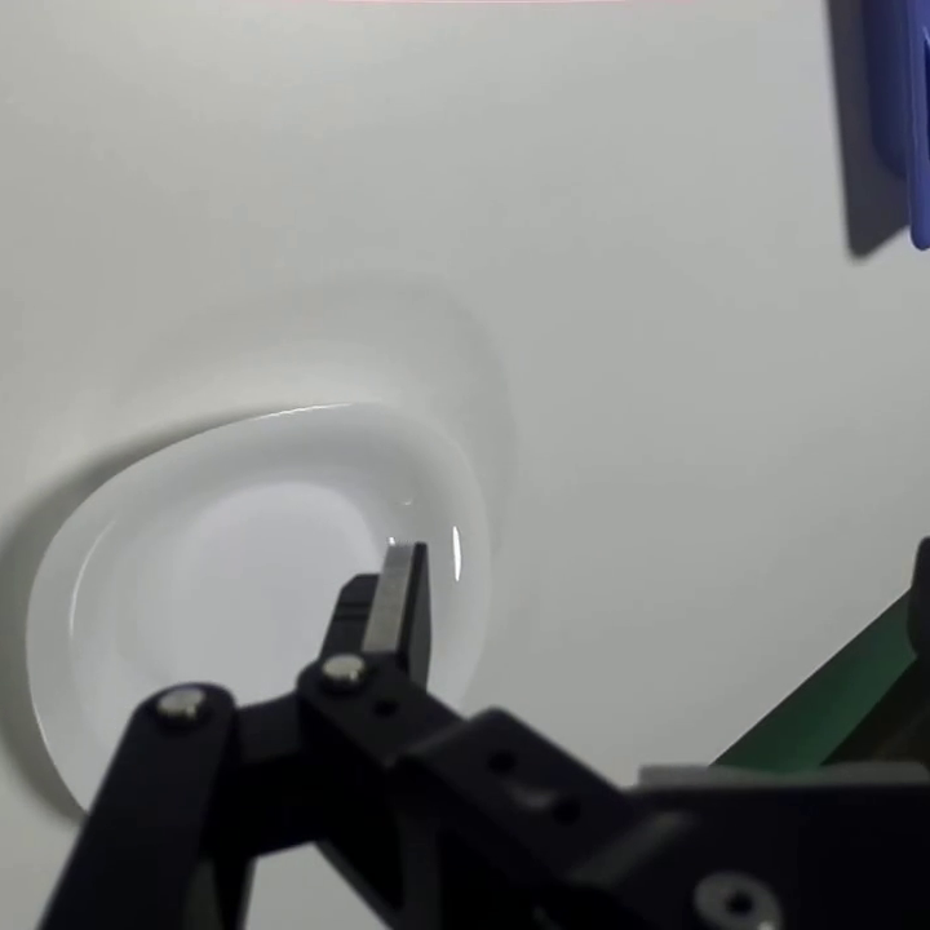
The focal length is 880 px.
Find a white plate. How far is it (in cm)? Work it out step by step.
Position in the image: (202, 559)
Opposite edges: (27, 653), (484, 523)
Size in pixels = √((484 − 27)² + (653 − 523)²) = 475 px
Actual size ≈ 20.5 cm
Depth = focal length × actual size ÷ size in pixels = 880 × 20.5 ÷ 475 = 38.0 cm
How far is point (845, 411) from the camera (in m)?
0.641
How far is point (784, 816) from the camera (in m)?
0.086
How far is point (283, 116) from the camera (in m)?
0.354
